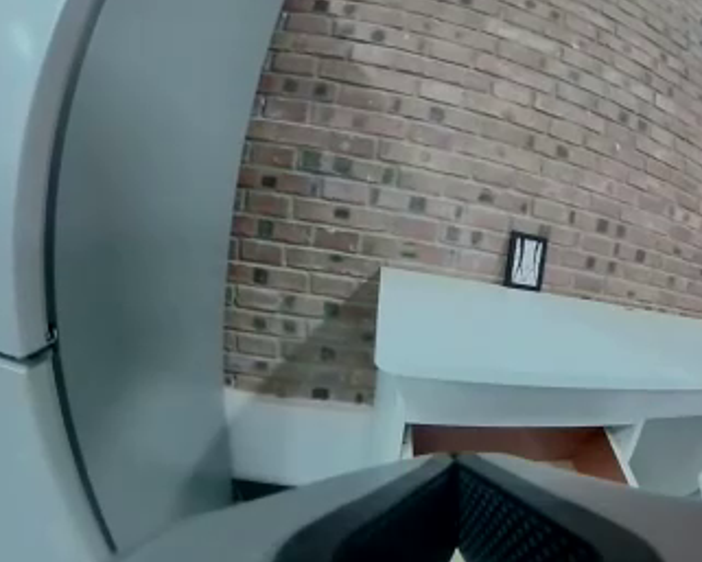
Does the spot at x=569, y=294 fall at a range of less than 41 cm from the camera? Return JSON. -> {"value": false}
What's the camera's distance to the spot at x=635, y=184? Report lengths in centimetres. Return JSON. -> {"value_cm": 74.0}
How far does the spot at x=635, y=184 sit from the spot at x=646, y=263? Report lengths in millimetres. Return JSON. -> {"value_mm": 263}
